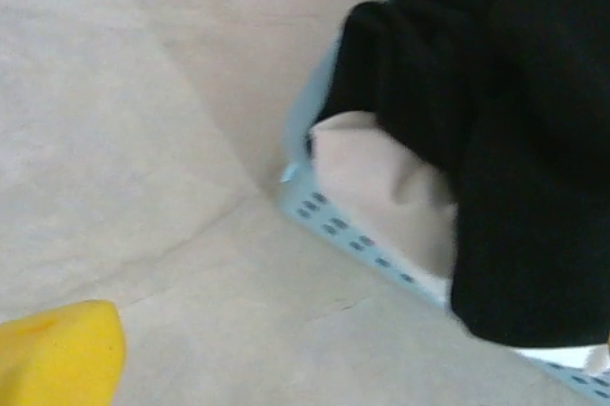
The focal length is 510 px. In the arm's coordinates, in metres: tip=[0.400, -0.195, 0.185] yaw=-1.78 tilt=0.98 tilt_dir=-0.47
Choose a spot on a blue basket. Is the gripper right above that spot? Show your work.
Blue basket: pixel (302, 200)
Spot straight below the gripper: (234, 368)
Gap right in the image ≈ 0.017 m
Gap up in the image ≈ 0.066 m
Image right, in the arm's axes = (cos(yaw), sin(yaw)) = (cos(-1.78), sin(-1.78)) = (-0.208, -0.978)
Image up, in the arm's axes = (-sin(yaw), cos(yaw)) = (0.978, -0.208)
Move = gap right × image right + gap up × image up = 0.017 × (-0.208, -0.978) + 0.066 × (0.978, -0.208) = (0.061, -0.030) m
New position = tip + move = (0.400, -0.195) + (0.061, -0.030) = (0.461, -0.225) m
Distance to move = √(0.061² + (-0.030)²) = 0.068 m
Lined up (within 0.02 m)? 0.068 ≥ 0.02, so no
